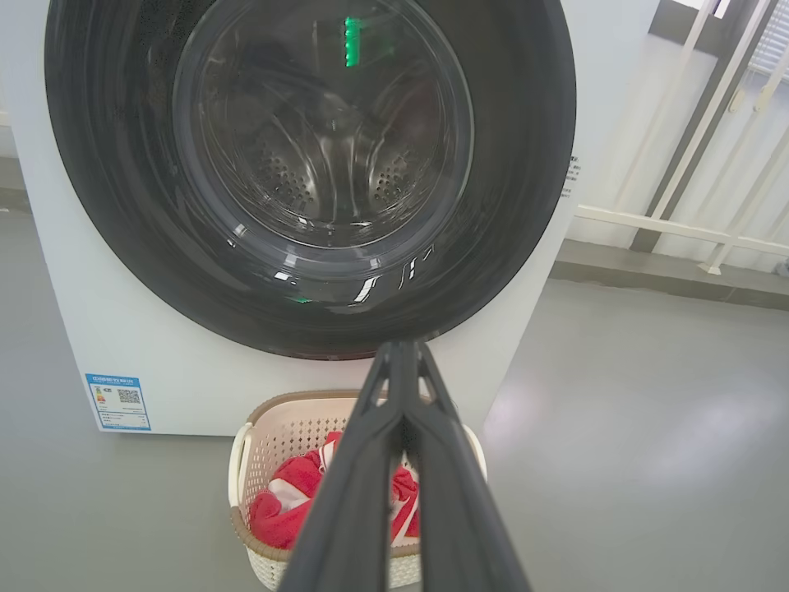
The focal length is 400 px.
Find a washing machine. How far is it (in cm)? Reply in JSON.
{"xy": [302, 159], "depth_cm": 45.9}
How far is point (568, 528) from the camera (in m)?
0.576
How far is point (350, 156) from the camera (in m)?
0.456
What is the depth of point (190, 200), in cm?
40.9
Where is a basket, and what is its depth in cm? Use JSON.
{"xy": [291, 422], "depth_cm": 54.1}
